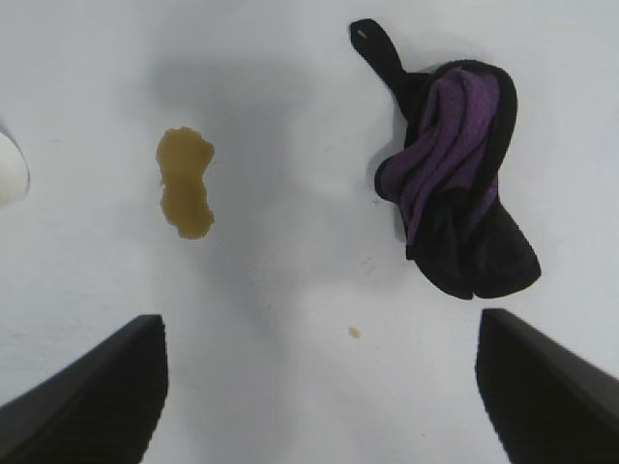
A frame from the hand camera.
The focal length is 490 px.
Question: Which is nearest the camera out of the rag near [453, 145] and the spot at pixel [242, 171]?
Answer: the rag near [453, 145]

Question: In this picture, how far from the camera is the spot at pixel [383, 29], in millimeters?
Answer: 267 millimeters

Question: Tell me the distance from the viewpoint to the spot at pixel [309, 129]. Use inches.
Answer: 11.2 inches

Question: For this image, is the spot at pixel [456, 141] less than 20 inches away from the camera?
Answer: yes

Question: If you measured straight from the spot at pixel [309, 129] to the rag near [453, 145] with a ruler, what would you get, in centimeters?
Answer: 9.3 centimeters

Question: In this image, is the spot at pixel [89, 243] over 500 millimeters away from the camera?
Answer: no

